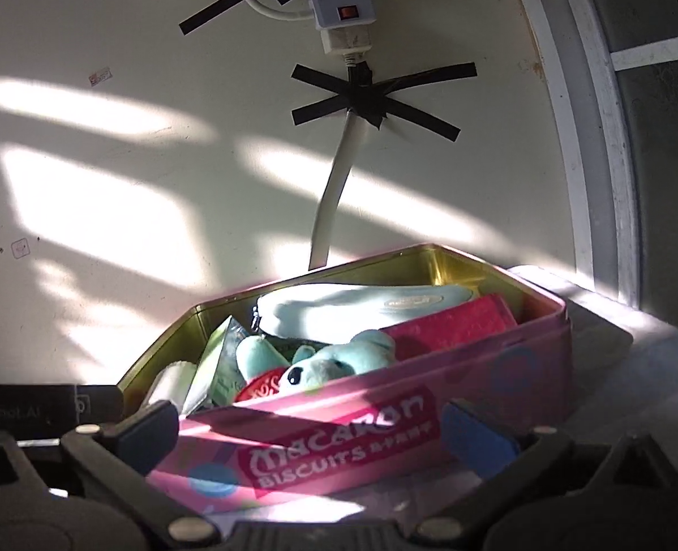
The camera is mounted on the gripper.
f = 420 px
**Answer this for the image: point [530, 7] closer to the camera than point [104, 462]? True or false?**
False.

**how far between point [489, 105] and point [530, 7]
I need it in meters. Leave out the unit.**
0.162

**Calculate the distance from point [473, 380] to point [498, 54]. I need it in meters. Leave out the unit.**
0.453

